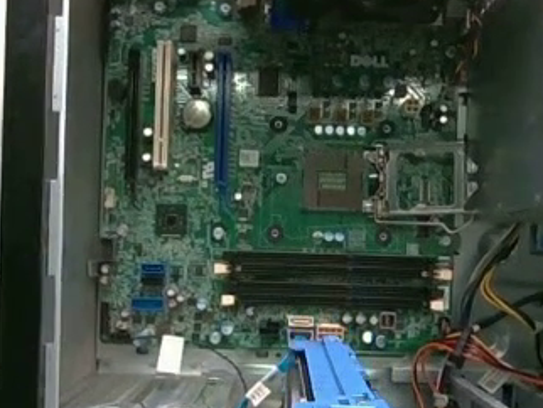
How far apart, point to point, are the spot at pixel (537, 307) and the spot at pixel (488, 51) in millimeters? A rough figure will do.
180 millimeters.
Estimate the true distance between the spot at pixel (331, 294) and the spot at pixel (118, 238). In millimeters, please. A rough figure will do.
150 millimeters.
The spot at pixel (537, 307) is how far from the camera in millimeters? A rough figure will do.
462 millimeters.
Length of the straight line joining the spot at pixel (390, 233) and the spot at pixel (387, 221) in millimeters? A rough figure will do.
9 millimeters.
